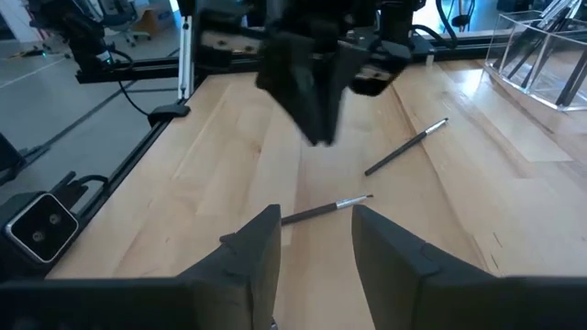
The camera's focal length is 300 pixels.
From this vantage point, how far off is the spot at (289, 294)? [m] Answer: Looks like 0.21m.
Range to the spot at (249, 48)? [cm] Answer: It's 22cm away.
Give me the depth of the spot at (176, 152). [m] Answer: Roughly 0.37m from the viewpoint.
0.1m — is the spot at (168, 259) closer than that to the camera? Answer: no
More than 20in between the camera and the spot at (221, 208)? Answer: no
